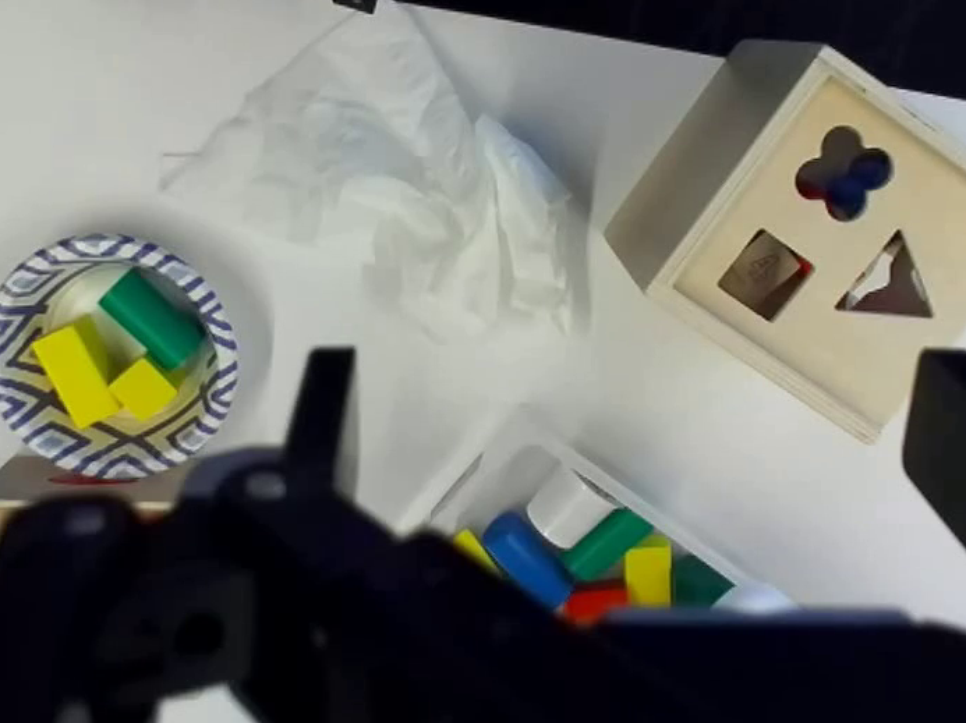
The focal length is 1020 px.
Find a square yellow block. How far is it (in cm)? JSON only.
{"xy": [145, 387], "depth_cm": 61.0}
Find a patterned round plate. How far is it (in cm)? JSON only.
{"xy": [13, 351], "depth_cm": 61.1}
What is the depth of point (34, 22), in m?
0.592
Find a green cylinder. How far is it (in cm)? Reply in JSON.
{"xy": [152, 316], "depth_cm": 60.3}
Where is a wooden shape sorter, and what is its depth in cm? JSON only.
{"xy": [823, 245], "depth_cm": 48.2}
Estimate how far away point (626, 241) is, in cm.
55.8
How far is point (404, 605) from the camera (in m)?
0.088
